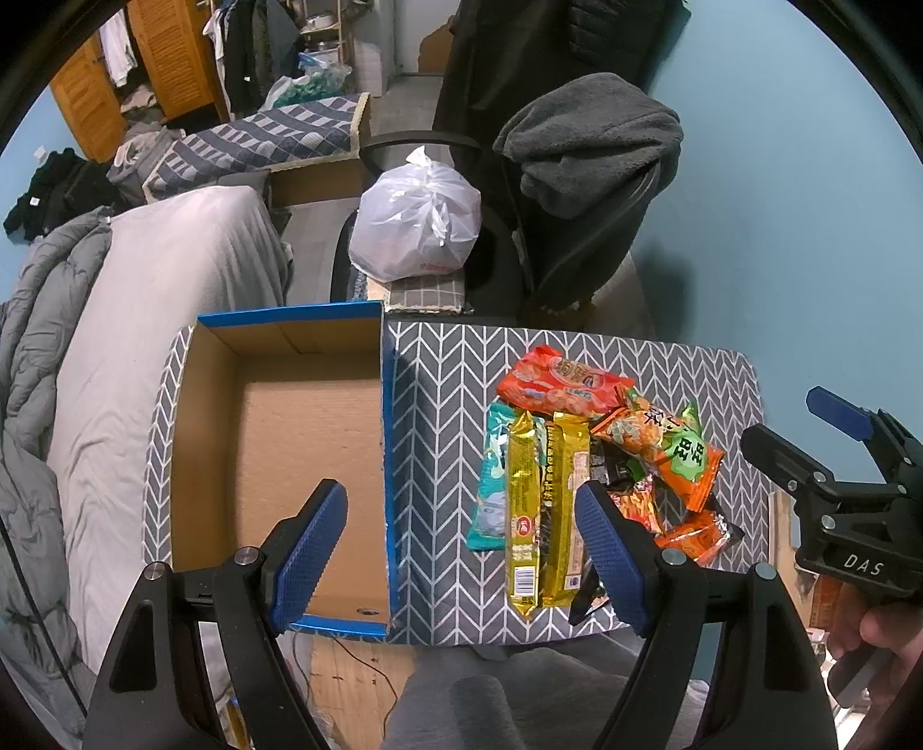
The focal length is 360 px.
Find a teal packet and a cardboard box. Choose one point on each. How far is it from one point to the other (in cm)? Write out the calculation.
Teal packet: at (488, 524), depth ≈ 35.5 cm
Cardboard box: at (283, 404), depth ≈ 38.9 cm
Difference across the image ≈ 27.3 cm
Depth difference = 38.9 − 35.5 = 3.4 cm
Distance = √(difference across the image² + depth difference²) = √(27.3² + 3.4²) = 27.5 cm
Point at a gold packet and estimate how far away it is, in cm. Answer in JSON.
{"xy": [524, 485], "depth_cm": 33.1}
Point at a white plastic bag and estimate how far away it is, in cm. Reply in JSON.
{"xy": [418, 220], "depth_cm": 58.0}
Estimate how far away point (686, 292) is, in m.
0.652
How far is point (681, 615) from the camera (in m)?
0.053
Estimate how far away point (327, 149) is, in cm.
109.0
